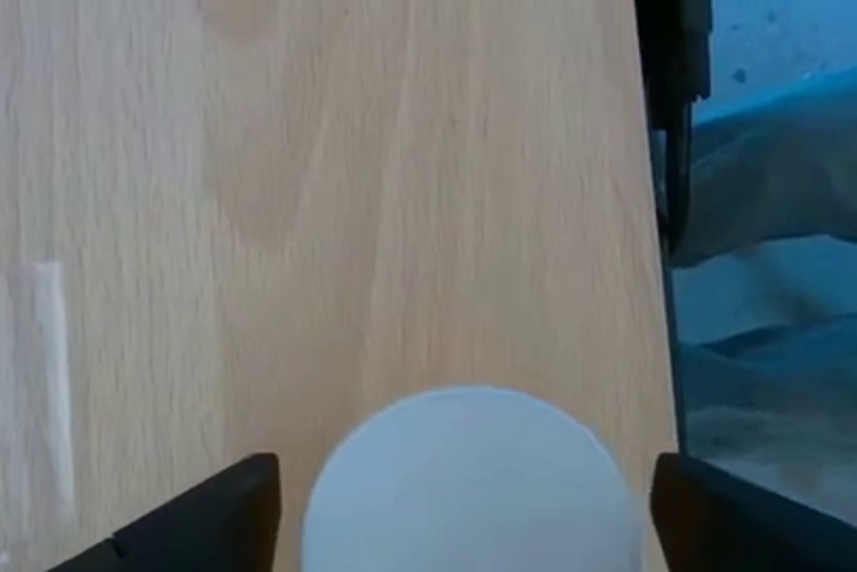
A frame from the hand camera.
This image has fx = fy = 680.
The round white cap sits 3 inches from the camera.
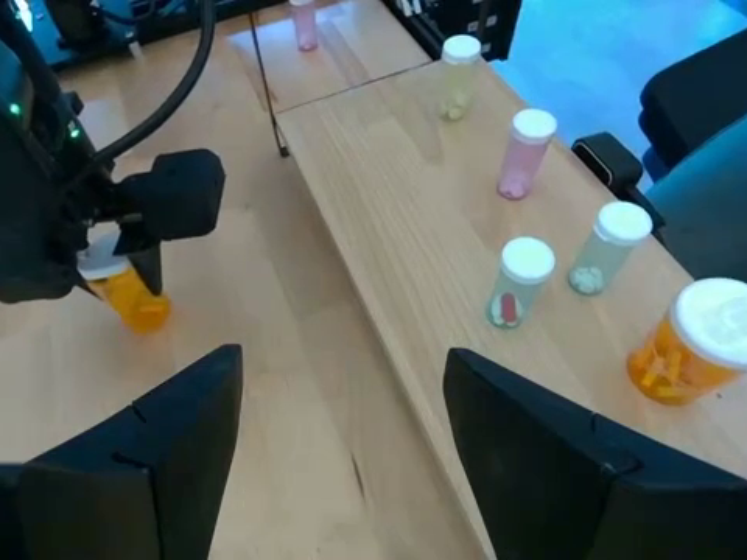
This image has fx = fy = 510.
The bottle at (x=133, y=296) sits 14 inches from the camera.
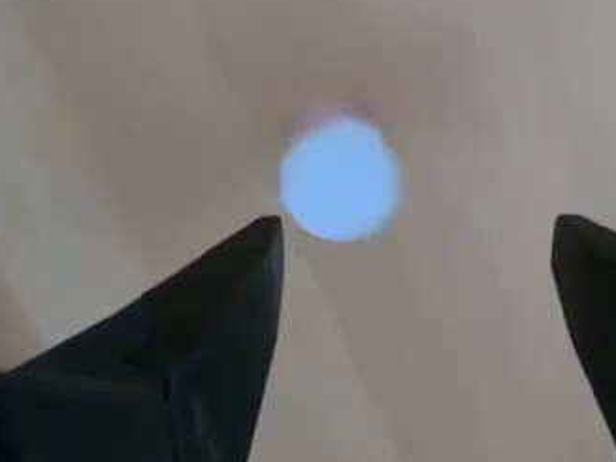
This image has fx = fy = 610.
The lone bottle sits 5 inches from the camera.
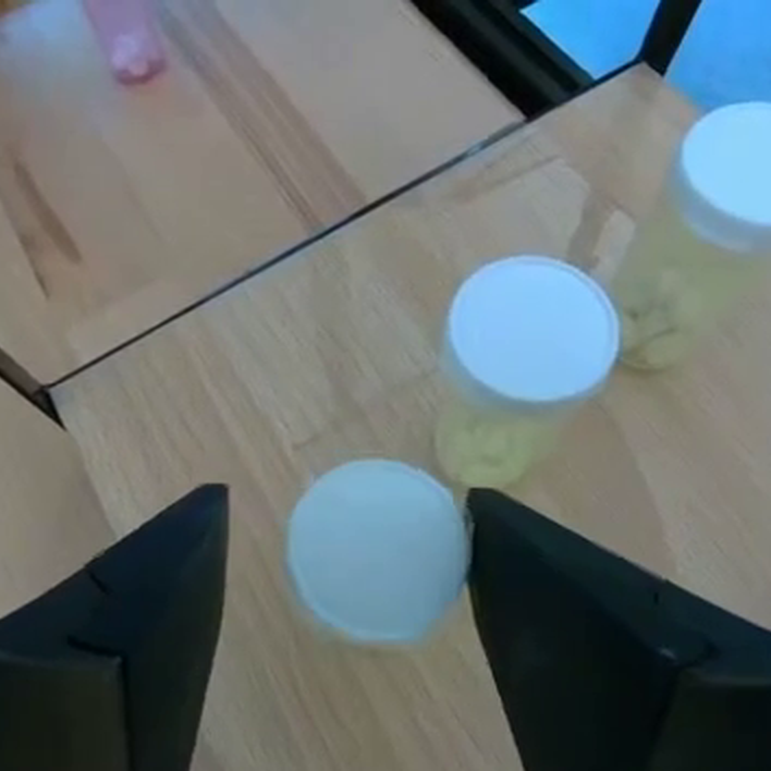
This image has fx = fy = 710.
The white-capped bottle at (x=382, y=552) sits 4 inches from the camera.
